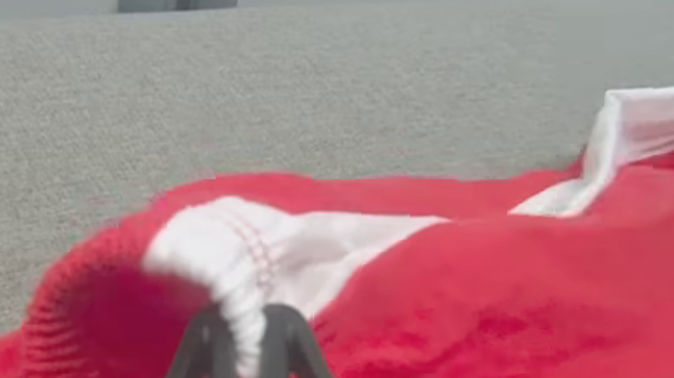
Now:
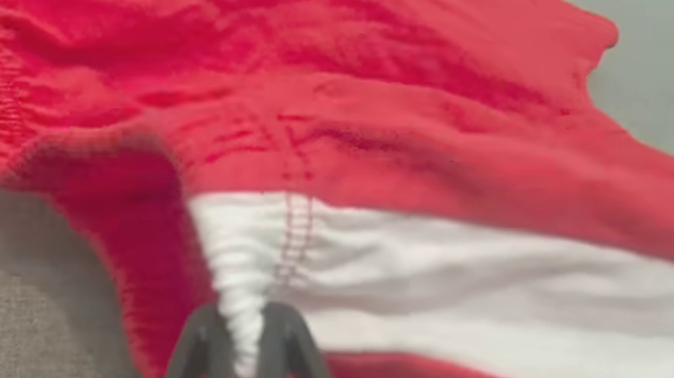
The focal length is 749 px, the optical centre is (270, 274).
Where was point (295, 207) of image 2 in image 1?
moved
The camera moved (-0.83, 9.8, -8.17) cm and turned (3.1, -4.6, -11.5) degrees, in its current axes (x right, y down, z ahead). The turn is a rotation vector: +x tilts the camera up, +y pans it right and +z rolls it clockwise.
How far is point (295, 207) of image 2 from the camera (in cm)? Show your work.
Same point in image 1: it moved, so can't triangulate
Depth ≈ 11.5 cm
